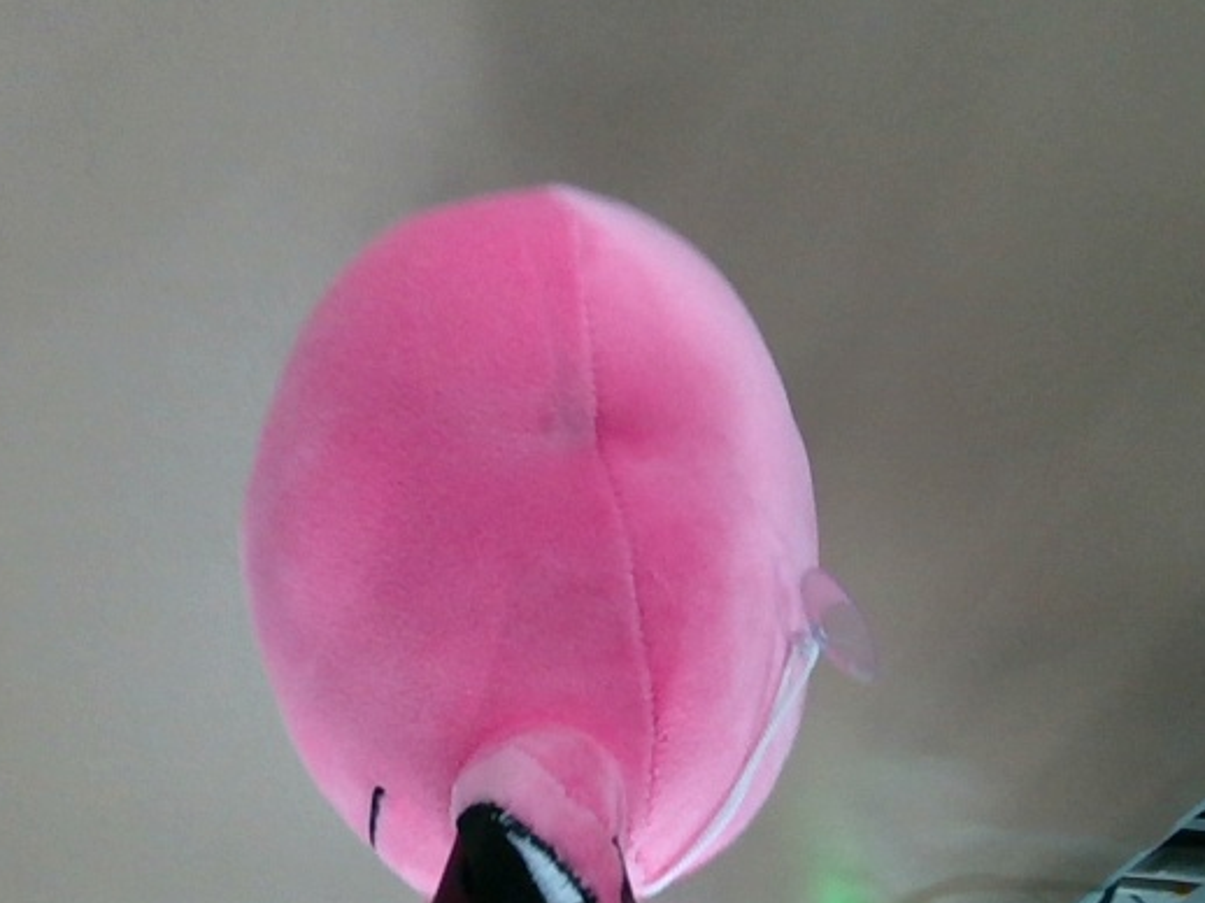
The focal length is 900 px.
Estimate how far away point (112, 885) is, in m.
0.768
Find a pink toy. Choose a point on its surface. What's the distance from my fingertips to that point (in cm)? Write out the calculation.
Where the fingertips would meet: at (541, 869), depth ≈ 16.4 cm
Pink toy: at (531, 527), depth ≈ 14.4 cm
Ahead = object depth − fingertip depth = 14.4 − 16.4 = -2.0 cm
Right of the fingertips ≈ 0.0 cm
Down from the fingertips ≈ -6.2 cm
Distance = √(ahead² + right² + down²) = √((-2.0)² + 0.0² + (-6.2)²) = 6.5 cm
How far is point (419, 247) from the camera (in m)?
0.160
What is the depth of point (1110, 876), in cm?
92.1
